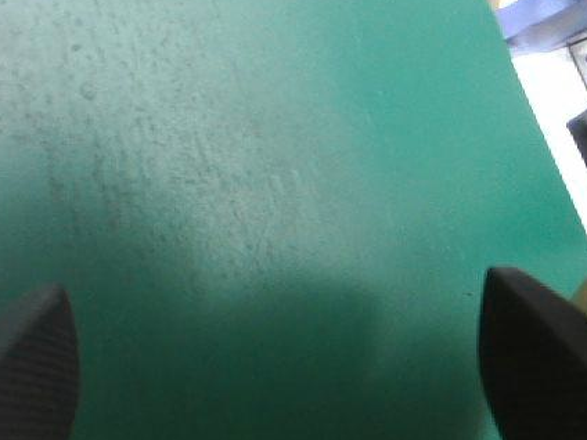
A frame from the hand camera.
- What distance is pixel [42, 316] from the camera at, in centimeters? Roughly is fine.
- 10 centimeters
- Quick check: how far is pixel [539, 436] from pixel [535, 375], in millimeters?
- 9 millimeters
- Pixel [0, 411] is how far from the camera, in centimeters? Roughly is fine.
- 9 centimeters
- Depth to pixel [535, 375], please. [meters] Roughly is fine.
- 0.10 meters
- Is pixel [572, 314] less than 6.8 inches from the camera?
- yes
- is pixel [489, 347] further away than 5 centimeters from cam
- yes
